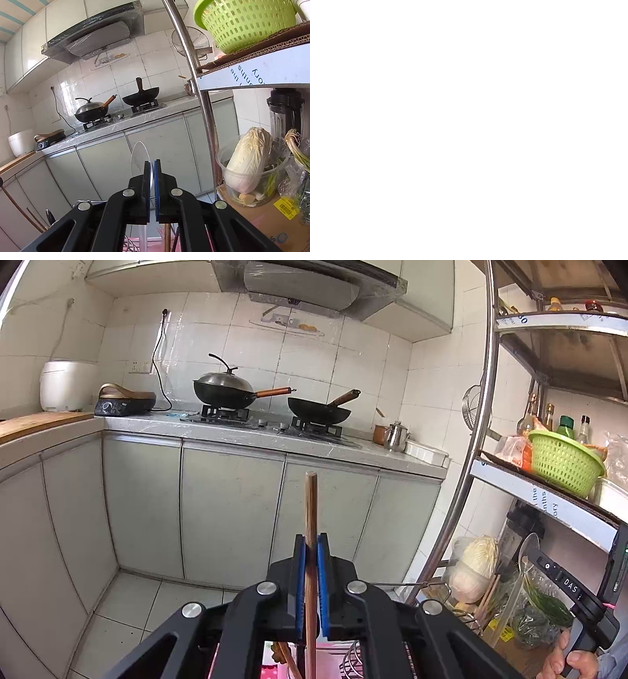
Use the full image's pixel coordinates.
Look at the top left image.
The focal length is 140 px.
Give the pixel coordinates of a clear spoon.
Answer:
(140, 160)

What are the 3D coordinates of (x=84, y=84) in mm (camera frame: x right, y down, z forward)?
(-764, -457, 1378)

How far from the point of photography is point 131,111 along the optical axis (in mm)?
1416

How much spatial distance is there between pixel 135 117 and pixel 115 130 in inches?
5.89

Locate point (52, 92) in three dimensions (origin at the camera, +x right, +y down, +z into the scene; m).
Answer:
(-1.237, -0.406, 1.369)

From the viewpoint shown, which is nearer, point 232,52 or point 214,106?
point 232,52

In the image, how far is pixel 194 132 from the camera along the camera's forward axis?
92.4 centimetres

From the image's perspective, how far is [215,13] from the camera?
0.475 ft

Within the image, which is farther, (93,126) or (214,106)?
(93,126)

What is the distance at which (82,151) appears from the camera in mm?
928

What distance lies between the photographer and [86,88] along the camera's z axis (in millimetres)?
1388

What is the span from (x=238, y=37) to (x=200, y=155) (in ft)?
2.965

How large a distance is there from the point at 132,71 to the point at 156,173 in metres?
1.422

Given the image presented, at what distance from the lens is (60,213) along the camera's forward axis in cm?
85.2

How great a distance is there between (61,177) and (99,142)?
1.726 ft

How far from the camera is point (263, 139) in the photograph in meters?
0.333

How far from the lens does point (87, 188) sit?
990 mm

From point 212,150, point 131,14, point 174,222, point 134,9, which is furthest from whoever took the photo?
point 131,14
